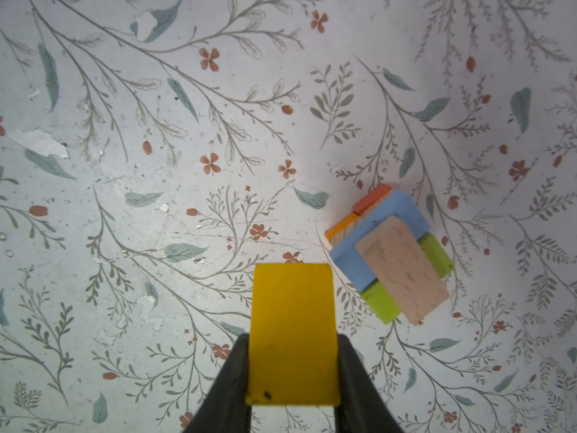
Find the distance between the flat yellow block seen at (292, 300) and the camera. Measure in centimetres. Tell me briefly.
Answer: The flat yellow block seen at (292, 300) sits about 8.5 cm away.
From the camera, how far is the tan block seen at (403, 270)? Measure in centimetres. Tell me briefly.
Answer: Around 14.0 cm.
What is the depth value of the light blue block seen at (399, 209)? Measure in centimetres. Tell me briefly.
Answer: The light blue block seen at (399, 209) sits about 14.7 cm away.
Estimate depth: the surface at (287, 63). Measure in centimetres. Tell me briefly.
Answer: 16.2 cm from the camera.
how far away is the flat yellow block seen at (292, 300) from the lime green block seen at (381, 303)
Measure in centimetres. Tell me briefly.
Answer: That's roughly 10.1 cm.
